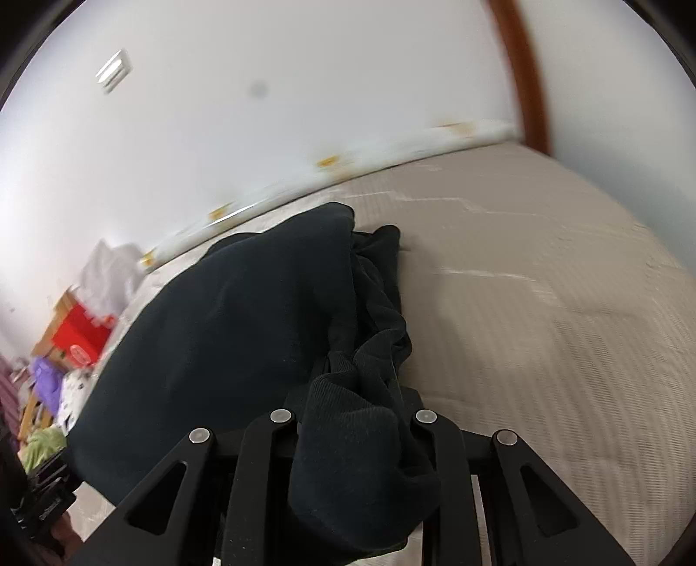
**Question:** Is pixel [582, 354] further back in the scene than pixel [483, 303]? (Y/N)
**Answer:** N

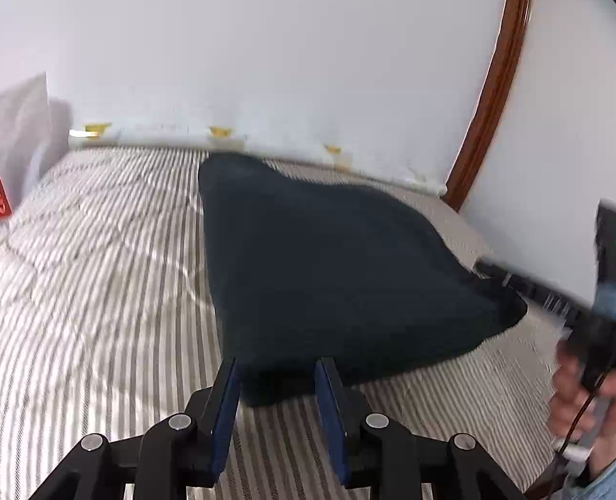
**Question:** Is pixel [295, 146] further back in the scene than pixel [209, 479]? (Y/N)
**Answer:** Y

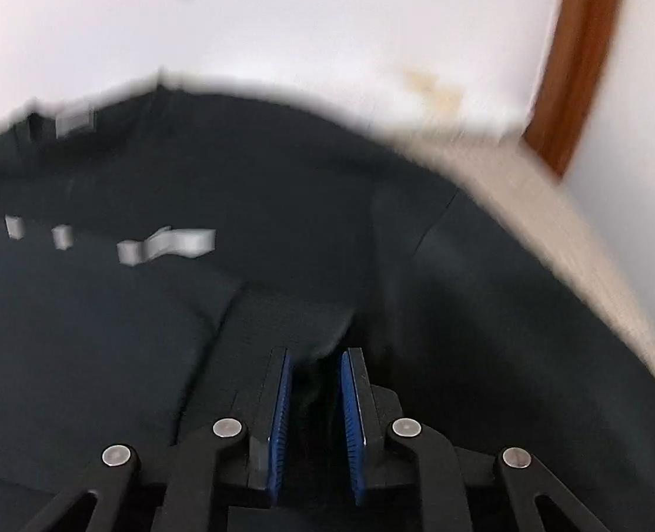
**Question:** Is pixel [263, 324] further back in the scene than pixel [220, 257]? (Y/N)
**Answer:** N

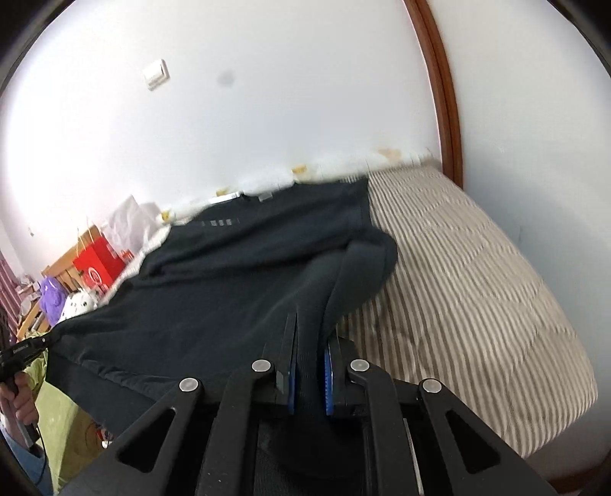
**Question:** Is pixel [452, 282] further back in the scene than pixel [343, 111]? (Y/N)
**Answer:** N

